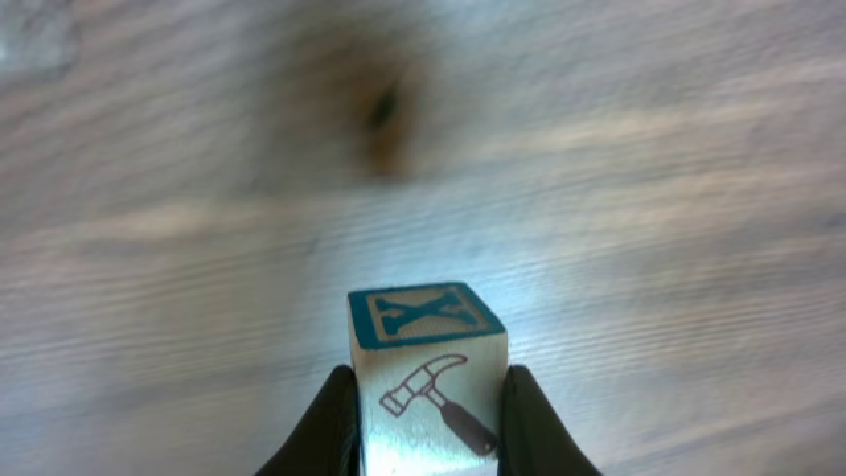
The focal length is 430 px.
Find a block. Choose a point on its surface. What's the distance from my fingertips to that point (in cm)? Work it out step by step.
Where the fingertips would meet: at (420, 390), depth ≈ 9.5 cm
Block: at (427, 332), depth ≈ 8.8 cm
Ahead = object depth − fingertip depth = 8.8 − 9.5 = -0.7 cm
Right of the fingertips ≈ 0.2 cm
Down from the fingertips ≈ -1.5 cm
Distance = √(ahead² + right² + down²) = √((-0.7)² + 0.2² + (-1.5)²) = 1.7 cm
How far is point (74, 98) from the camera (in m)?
0.126
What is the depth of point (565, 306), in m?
0.171
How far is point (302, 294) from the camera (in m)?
0.161
